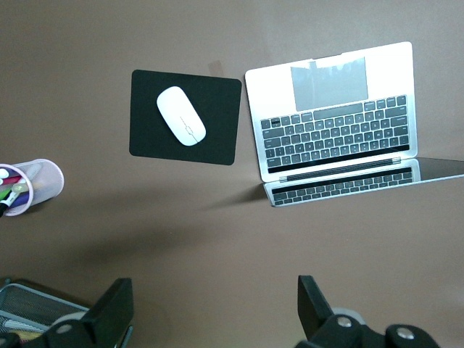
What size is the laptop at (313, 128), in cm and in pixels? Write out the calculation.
True span ≈ 30.4 cm
Opposite edges: (254, 139), (414, 112)
Span in the image = √((414 - 254)² + (139 - 112)²) = 162 px
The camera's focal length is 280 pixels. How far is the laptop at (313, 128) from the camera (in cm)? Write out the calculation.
Depth = focal length × true span / span in the image = 280 × 30.4 / 162 = 52.5 cm
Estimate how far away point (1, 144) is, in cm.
55.3
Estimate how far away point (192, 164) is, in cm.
55.3
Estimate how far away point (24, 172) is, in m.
0.481
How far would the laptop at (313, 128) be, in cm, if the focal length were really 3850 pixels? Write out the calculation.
Depth = focal length × true span / span in the image = 3850 × 30.4 / 162 = 722.5 cm
